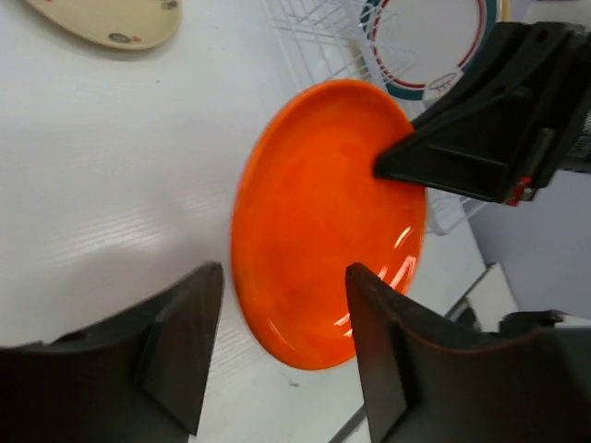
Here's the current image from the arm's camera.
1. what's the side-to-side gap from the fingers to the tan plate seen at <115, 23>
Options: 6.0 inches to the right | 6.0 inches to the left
6.0 inches to the left
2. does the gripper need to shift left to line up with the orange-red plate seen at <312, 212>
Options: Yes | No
No
